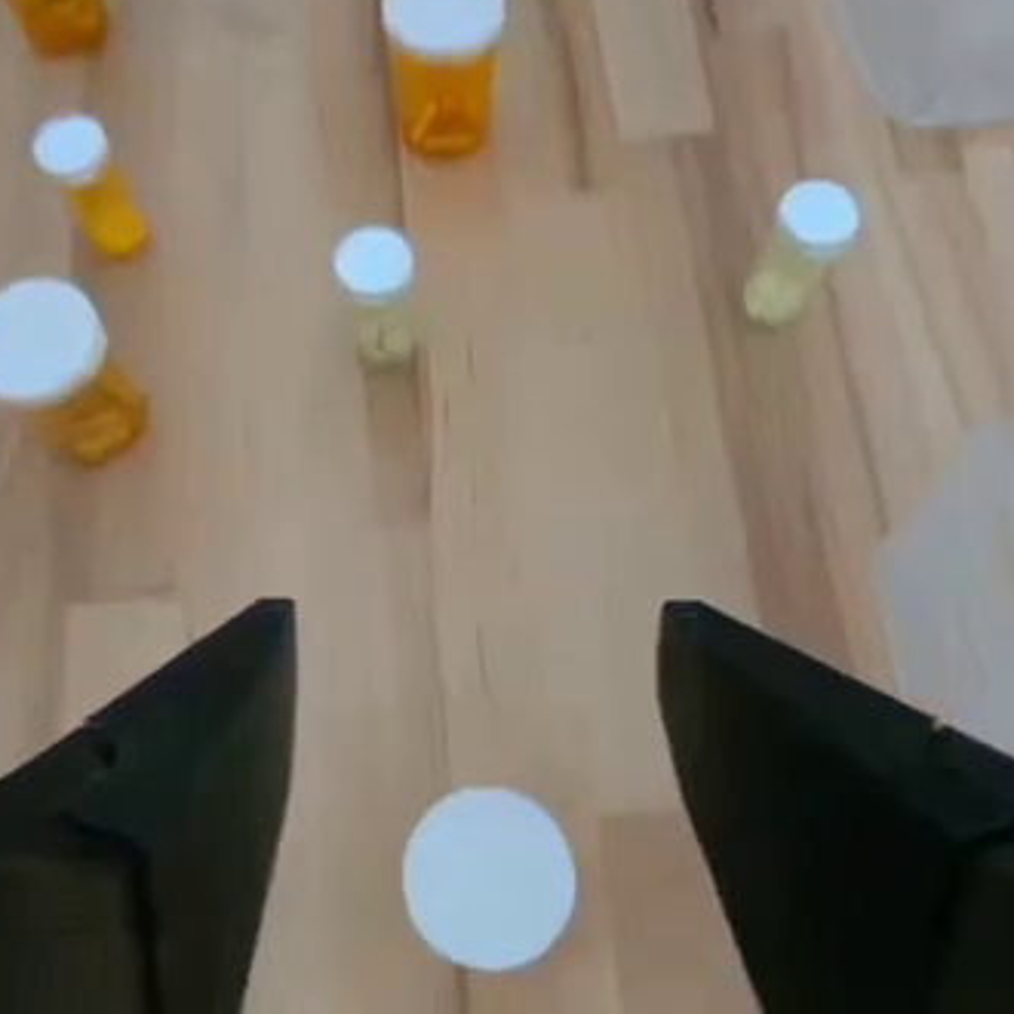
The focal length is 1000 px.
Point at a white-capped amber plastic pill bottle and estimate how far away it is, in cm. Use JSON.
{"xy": [490, 874], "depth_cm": 26.0}
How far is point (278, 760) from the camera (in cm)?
9.3
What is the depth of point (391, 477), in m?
0.37
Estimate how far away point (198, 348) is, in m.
0.40
